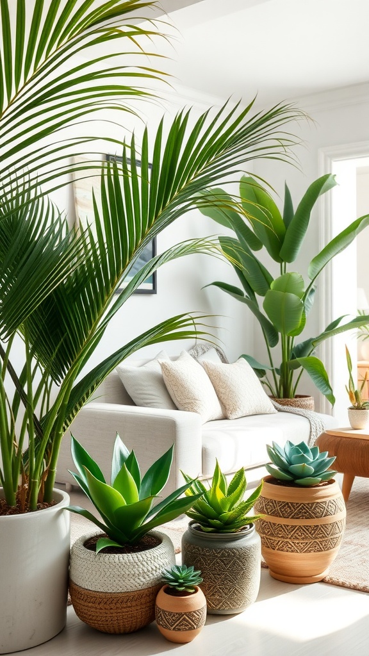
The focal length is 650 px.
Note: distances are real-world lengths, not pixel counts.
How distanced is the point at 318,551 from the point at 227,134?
4.09 feet

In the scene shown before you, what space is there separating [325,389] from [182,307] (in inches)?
48.5

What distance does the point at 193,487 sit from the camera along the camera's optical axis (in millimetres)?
1915

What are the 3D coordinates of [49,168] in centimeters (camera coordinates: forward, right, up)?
(376, -78, 92)

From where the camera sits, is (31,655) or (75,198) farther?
(75,198)

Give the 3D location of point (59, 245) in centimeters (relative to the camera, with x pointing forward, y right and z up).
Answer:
(172, -33, 22)

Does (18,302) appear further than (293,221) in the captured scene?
No

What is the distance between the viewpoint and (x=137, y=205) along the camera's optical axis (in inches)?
63.6

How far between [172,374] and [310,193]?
5.98 ft

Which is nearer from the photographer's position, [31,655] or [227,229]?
[31,655]

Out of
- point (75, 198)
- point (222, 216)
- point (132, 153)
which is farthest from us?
point (222, 216)

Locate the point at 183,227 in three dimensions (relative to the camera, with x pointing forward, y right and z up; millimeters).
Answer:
(4926, -7, 761)

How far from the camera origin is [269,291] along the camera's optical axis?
4254 mm

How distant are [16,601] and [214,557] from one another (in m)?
0.52

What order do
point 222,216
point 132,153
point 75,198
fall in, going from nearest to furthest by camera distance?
1. point 132,153
2. point 75,198
3. point 222,216

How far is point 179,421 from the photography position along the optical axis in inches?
123

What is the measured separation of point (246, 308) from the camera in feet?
18.2

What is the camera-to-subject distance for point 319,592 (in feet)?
6.53

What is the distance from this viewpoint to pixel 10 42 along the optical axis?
1.20 meters

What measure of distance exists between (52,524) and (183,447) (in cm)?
150

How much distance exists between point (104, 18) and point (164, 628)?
4.61 ft

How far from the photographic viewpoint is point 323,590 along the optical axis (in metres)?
2.01

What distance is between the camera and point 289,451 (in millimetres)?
2104
